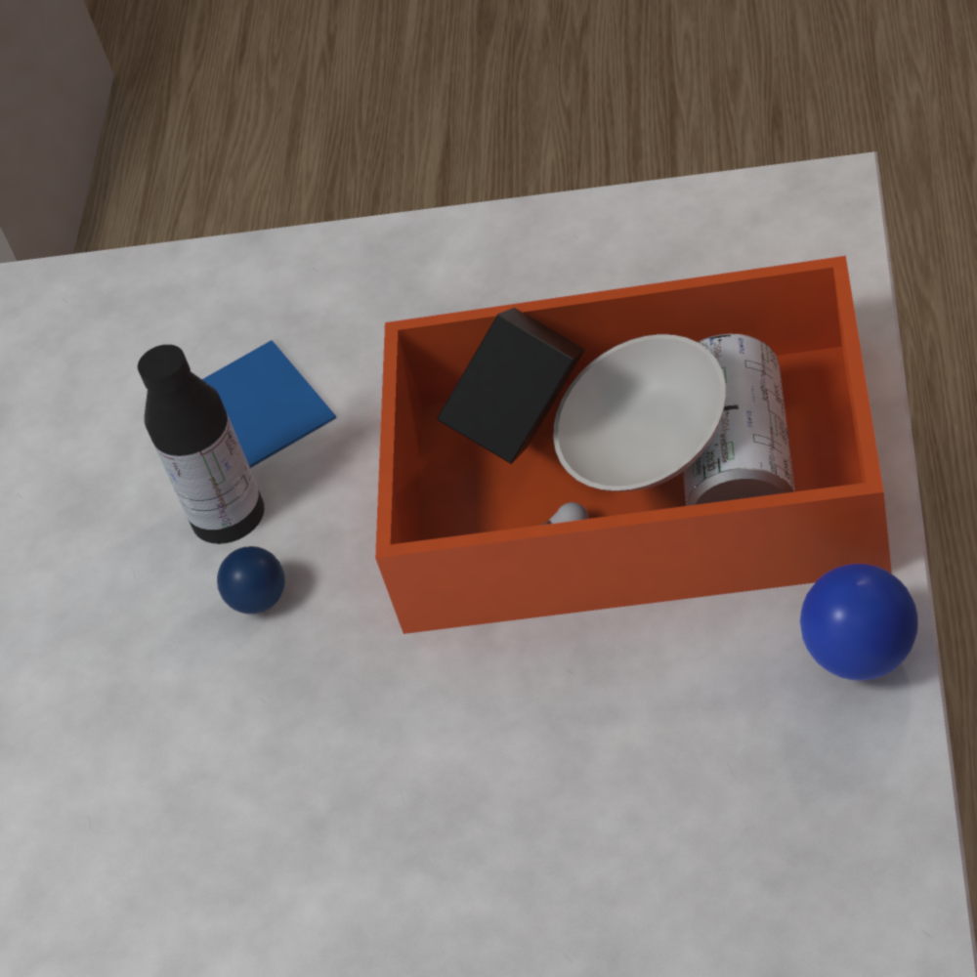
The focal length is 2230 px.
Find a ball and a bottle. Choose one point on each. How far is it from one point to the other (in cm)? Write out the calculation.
Ball: at (859, 621), depth ≈ 124.0 cm
Bottle: at (198, 448), depth ≈ 139.0 cm
Gap in the image plane ≈ 40.0 cm
Depth gap = 139.0 - 124.0 = 15.0 cm
Straight-line distance = sqrt(gap in the image plane^2 + depth gap^2) = sqrt(40.0^2 + 15.0^2) = 42.7 cm
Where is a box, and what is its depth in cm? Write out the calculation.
Pixel: (510, 384)
Edges: (470, 360), (550, 408)
Size in pixels = sqrt((550 - 470)^2 + (408 - 360)^2) = 93 px
Actual size ≈ 5.7 cm
Depth = focal length * actual size / size in pixels = 2230 * 5.7 / 93 = 136.7 cm
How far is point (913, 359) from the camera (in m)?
2.63
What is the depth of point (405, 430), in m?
1.43
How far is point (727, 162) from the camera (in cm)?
292.3
